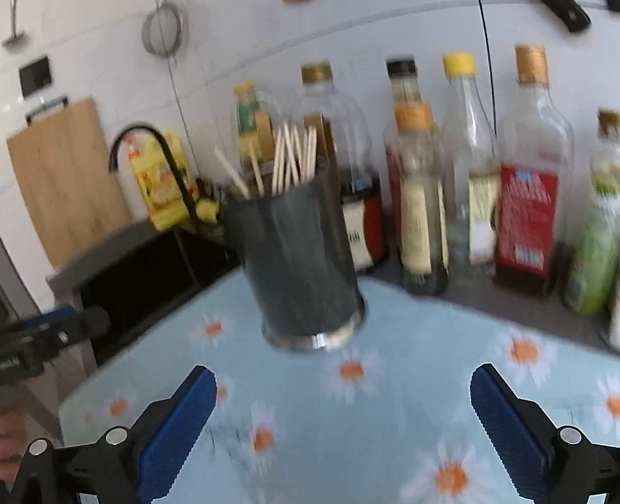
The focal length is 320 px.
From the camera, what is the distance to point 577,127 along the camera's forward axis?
21.7cm

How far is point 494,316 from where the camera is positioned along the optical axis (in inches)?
11.08

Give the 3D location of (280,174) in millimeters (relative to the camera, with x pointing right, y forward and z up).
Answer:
(-30, 318, 78)

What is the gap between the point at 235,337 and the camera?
0.352 metres

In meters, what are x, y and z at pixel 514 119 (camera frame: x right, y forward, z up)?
(0.184, 0.235, 0.127)

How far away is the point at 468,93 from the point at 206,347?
0.384 meters

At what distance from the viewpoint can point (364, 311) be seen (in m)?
0.337

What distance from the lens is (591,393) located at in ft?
0.552

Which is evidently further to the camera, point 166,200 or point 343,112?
point 166,200

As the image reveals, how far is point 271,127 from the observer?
1.273ft

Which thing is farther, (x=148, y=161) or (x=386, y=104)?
(x=148, y=161)

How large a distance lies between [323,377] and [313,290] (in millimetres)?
80

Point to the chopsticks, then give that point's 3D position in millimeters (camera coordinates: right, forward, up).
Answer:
(296,154), at (-15, 313, 98)

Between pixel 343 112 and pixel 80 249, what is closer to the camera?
pixel 343 112

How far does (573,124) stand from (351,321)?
31.0 cm

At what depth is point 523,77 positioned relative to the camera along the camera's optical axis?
0.673ft

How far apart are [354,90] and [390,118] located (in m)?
0.067

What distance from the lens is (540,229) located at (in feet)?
0.810
